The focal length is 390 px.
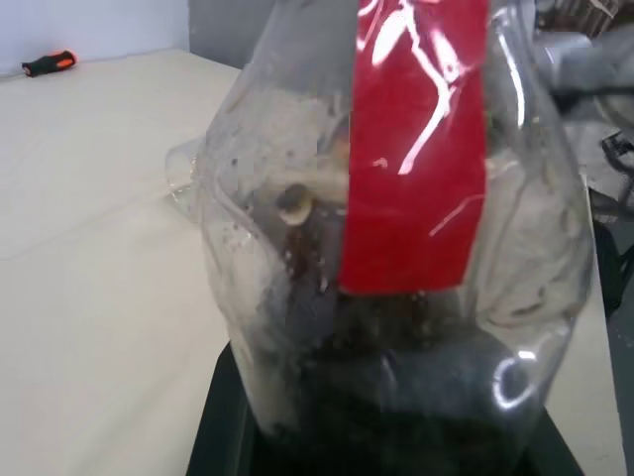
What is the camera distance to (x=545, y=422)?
7.1 cm

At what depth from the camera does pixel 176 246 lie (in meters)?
0.320

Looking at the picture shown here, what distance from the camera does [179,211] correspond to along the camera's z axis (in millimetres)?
357

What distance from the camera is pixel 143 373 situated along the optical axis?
224 millimetres

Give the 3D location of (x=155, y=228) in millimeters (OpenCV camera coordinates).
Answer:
(-140, -10, 334)

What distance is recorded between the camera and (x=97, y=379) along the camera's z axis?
0.710 ft

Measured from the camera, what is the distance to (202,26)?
2.723 ft

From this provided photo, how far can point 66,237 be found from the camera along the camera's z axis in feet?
1.012

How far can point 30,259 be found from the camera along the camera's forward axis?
284mm
